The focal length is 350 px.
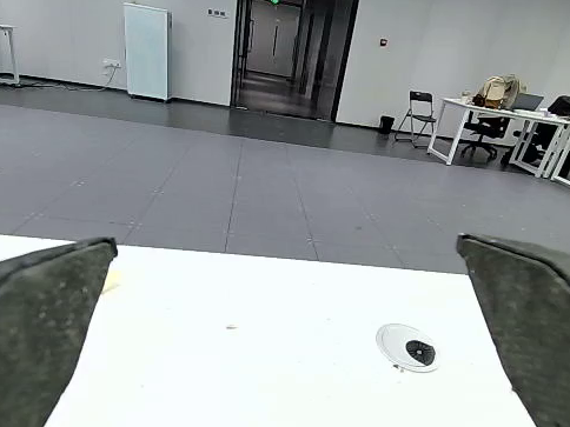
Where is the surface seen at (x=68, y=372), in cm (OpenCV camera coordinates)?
(-4.7, 3.5, 7.9)

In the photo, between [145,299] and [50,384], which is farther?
[145,299]

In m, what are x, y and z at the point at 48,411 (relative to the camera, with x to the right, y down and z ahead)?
(-0.047, 0.040, 0.072)

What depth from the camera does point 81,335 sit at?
3.33 inches

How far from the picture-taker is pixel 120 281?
1.193ft

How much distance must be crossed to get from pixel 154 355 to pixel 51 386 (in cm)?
23.3

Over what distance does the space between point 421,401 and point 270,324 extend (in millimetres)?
146

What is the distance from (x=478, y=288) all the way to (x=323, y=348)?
0.831ft

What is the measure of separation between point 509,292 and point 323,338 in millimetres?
275

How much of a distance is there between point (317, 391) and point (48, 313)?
245 mm

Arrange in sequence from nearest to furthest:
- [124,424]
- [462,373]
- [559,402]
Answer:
[559,402] < [124,424] < [462,373]

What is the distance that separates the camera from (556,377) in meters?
0.059

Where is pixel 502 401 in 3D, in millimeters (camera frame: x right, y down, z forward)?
(184, 159, 284)

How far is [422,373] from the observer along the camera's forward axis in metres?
0.301

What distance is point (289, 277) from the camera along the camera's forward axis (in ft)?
1.350

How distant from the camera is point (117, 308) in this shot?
0.328m

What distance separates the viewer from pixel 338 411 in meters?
0.258

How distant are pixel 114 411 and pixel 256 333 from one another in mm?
122

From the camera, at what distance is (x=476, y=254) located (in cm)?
8.5

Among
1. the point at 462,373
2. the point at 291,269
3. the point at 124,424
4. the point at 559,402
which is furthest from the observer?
the point at 291,269

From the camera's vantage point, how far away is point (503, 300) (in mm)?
74

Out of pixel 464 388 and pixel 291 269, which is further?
pixel 291 269

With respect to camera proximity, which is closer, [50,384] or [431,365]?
[50,384]
